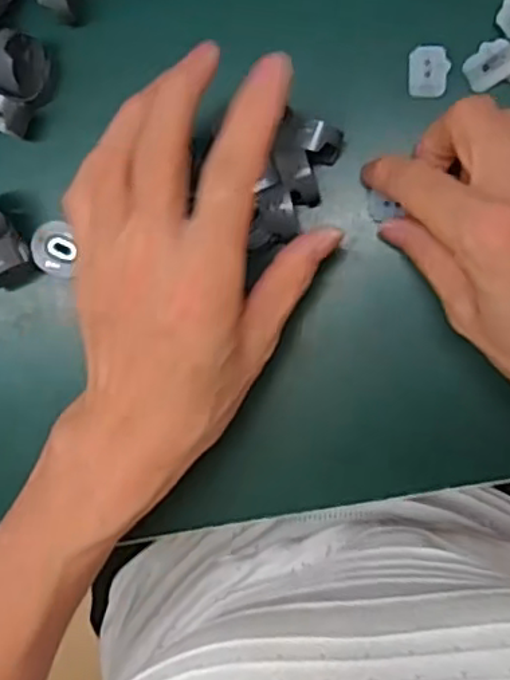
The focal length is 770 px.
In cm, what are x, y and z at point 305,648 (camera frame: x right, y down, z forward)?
(1.7, 10.5, 26.5)

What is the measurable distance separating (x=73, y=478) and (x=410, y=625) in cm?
13.9

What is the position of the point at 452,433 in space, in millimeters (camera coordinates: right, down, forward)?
(91, 43, 360)

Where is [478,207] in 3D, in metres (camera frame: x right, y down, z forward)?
(0.081, -0.049, 0.282)

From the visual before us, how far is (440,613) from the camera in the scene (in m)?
0.274

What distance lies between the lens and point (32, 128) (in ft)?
1.196

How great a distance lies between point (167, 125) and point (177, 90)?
14mm

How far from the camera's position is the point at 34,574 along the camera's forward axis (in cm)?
30.9

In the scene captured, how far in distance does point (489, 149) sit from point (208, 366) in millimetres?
133

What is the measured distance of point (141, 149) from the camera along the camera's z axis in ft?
0.911

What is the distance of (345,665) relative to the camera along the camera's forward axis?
0.256 metres

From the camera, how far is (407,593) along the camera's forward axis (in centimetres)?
29.4

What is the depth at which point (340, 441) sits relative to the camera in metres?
0.369

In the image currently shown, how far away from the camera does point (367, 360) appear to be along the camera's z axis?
36.7cm

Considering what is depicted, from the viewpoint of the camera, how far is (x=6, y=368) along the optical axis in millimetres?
377
